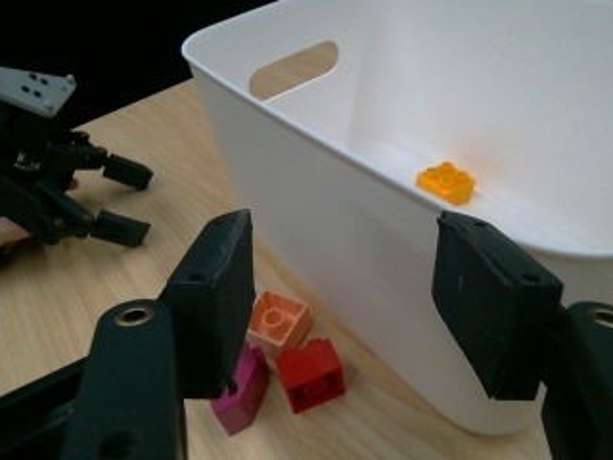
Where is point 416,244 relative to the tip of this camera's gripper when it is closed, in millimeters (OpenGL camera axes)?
(26, 2, -26)

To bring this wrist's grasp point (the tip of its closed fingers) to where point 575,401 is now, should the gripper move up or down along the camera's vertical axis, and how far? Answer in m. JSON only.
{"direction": "down", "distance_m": 0.021}

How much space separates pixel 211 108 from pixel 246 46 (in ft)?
0.234

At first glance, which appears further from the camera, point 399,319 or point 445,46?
point 445,46

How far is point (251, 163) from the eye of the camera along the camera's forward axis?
0.753 feet

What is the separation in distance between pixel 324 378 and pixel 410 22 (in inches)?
10.22

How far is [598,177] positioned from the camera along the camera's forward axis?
25.0 centimetres

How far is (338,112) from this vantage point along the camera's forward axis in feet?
1.171

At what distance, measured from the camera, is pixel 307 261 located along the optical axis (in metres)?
0.245

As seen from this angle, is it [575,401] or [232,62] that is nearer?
[575,401]

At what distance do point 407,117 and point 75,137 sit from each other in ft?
0.952

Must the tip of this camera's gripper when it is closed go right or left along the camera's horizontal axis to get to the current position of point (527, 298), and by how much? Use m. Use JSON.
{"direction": "right", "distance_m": 0.027}

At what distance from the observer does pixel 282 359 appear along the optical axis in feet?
0.721

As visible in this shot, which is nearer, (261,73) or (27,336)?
(27,336)

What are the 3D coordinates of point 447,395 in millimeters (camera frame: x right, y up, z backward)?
(64, -76, -189)

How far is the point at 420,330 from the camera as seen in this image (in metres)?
0.173

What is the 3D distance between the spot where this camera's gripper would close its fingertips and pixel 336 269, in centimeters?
10.4

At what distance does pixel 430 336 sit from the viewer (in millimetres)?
169

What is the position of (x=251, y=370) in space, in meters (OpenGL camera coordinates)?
(-0.028, -0.073, -0.217)

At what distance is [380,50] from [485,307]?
30.2 centimetres

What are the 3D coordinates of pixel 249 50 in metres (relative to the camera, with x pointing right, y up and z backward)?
(-0.038, 0.122, -0.282)

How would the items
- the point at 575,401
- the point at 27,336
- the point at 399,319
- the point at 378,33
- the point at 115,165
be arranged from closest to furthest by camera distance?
the point at 575,401 → the point at 399,319 → the point at 27,336 → the point at 378,33 → the point at 115,165

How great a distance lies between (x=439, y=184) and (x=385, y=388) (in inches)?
6.16

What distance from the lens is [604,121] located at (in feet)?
0.770

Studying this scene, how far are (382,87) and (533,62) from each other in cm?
12.7

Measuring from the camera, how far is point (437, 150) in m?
0.349

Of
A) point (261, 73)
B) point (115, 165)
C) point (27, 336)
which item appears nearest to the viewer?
point (27, 336)
